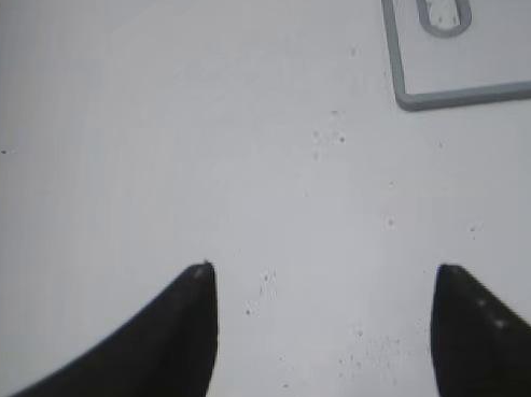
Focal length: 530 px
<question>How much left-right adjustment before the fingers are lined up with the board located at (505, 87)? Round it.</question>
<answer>0.14 meters right.</answer>
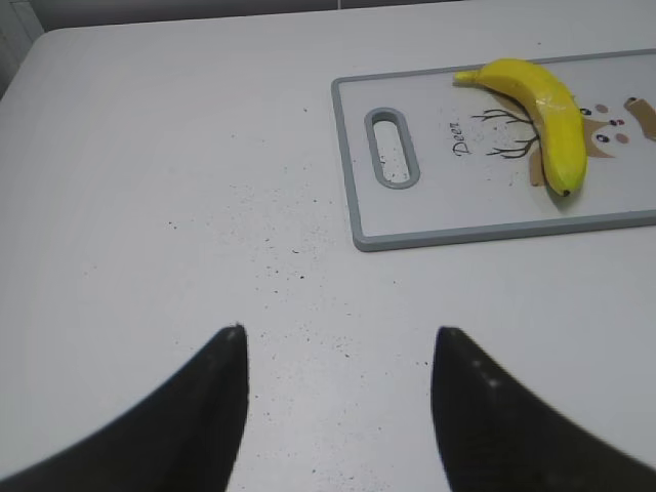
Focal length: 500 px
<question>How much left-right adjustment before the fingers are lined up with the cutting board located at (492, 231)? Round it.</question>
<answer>0.13 meters right.</answer>
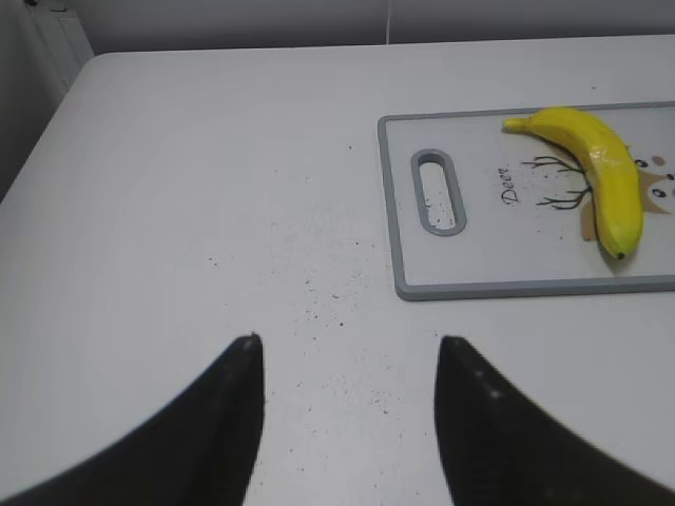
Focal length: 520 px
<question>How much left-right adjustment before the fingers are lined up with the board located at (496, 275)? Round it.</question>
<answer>0.12 meters right.</answer>
